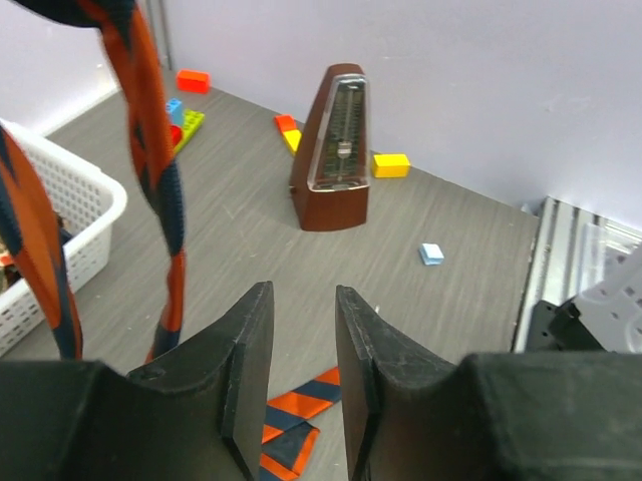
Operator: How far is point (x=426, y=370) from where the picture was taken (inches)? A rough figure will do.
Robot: 3 in
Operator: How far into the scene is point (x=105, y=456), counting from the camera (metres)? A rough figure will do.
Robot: 0.03 m
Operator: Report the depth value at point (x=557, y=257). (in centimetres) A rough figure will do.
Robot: 60 cm
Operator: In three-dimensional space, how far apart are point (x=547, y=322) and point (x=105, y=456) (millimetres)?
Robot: 571 mm
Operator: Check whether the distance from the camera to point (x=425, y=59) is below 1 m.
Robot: yes
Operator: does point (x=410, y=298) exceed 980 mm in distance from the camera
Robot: no
